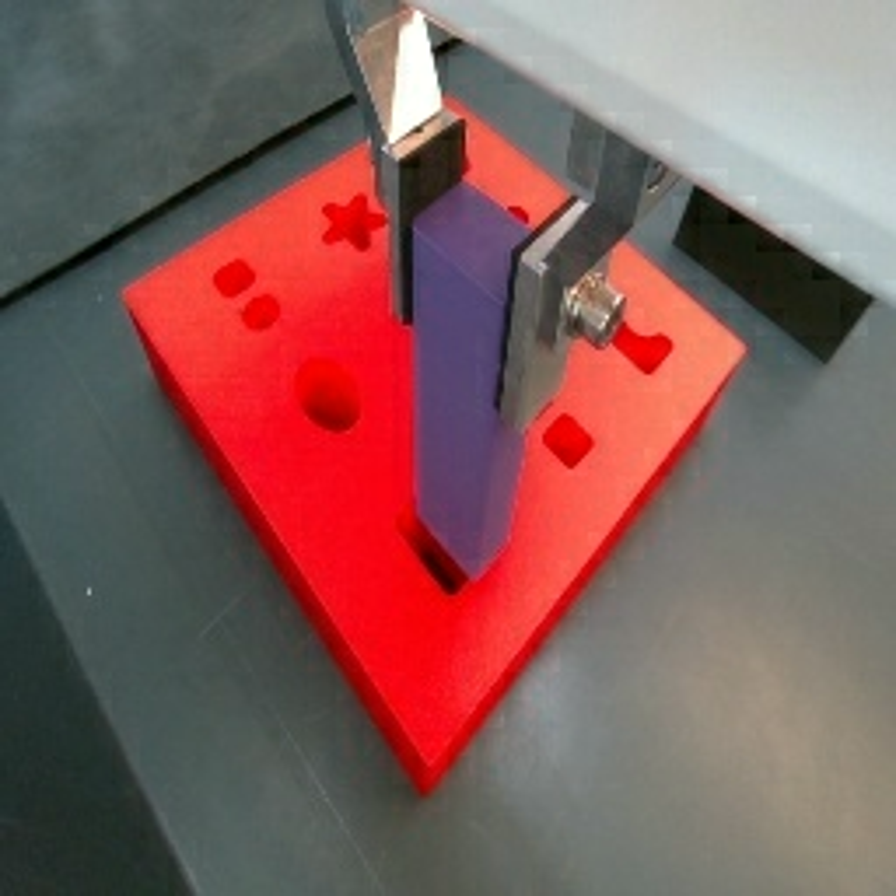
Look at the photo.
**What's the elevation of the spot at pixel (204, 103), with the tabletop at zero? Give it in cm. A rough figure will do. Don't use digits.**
three centimetres

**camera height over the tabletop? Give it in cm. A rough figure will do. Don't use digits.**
twenty-five centimetres

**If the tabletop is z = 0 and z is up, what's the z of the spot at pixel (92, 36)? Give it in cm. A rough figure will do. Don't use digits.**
seven centimetres

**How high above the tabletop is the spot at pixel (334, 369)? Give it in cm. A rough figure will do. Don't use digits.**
five centimetres

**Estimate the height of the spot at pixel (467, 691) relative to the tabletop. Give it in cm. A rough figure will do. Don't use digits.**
five centimetres

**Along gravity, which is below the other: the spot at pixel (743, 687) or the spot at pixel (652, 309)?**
the spot at pixel (743, 687)

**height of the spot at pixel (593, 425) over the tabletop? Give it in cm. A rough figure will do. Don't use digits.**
five centimetres

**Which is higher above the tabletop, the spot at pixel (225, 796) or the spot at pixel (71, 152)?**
the spot at pixel (71, 152)

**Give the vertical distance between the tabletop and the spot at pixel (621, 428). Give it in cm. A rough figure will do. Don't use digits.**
five centimetres

